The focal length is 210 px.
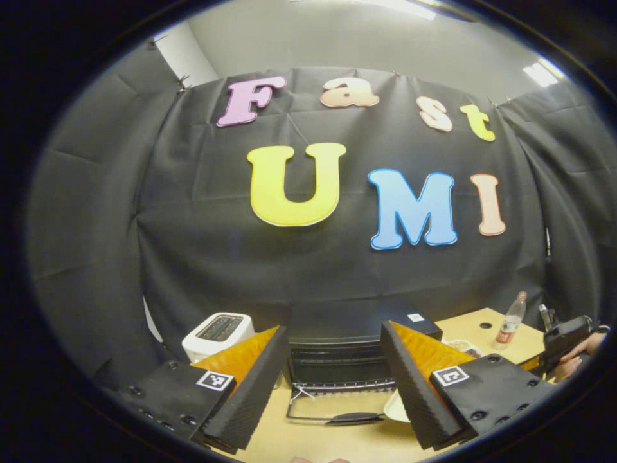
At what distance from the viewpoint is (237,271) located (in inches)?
27.28

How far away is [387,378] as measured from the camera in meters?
0.36

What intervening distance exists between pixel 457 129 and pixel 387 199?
0.58 meters

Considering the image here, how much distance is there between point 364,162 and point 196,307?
3.030 ft

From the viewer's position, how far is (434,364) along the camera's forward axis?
0.07 metres

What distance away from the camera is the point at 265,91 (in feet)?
2.35

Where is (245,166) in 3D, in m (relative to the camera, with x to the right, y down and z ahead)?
(-0.238, -0.272, 0.702)

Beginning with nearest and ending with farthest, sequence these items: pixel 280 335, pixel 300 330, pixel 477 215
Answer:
1. pixel 280 335
2. pixel 300 330
3. pixel 477 215

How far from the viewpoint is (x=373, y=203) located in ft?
2.20

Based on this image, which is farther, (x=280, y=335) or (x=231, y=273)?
(x=231, y=273)

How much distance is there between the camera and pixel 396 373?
3.23 inches

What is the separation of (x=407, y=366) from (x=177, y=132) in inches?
42.98

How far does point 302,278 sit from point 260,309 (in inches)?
8.52

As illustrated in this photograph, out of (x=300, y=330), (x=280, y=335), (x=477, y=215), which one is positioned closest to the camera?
(x=280, y=335)

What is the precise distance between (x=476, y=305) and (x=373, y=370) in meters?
0.65

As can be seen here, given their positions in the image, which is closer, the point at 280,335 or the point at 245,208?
the point at 280,335

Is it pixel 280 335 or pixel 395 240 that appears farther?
pixel 395 240

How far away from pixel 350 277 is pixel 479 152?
2.913 ft

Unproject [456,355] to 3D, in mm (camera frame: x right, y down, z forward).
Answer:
(79, 78, 70)

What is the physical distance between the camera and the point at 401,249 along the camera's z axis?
2.177ft

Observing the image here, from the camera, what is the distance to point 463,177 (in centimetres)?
64.7

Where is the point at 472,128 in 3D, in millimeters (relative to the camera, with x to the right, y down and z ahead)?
(781, -589, 641)

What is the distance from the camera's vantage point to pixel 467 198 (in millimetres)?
643
